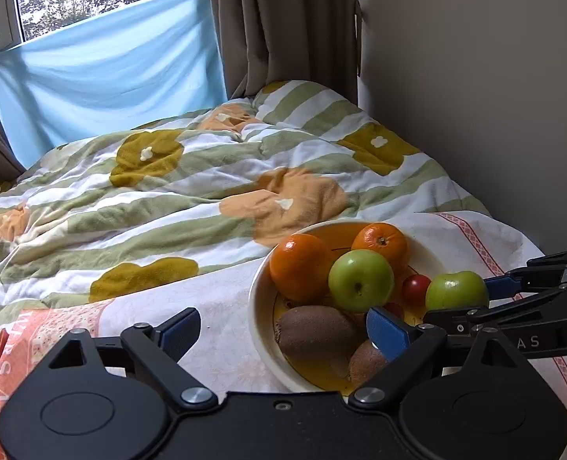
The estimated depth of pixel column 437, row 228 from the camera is 34.1 cm.
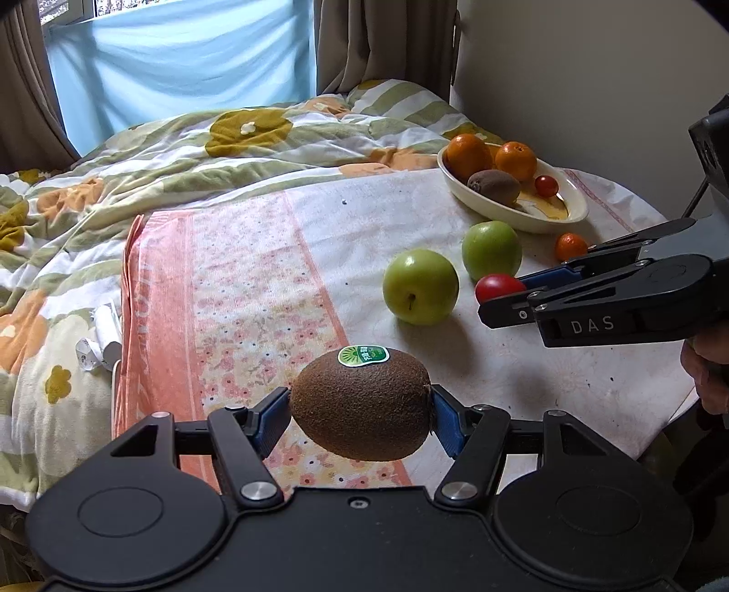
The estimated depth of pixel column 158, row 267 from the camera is 28.4 cm.
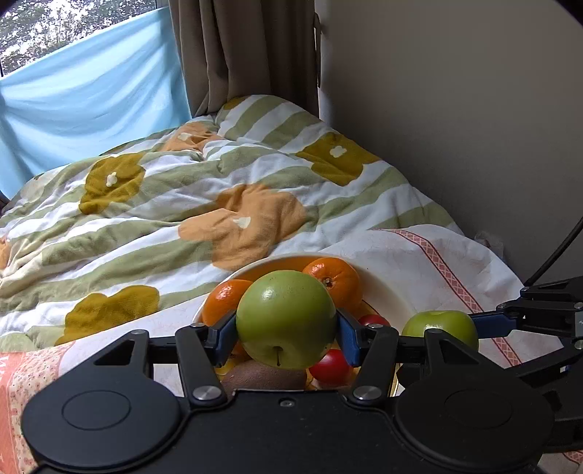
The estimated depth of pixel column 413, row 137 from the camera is 81.0 cm.
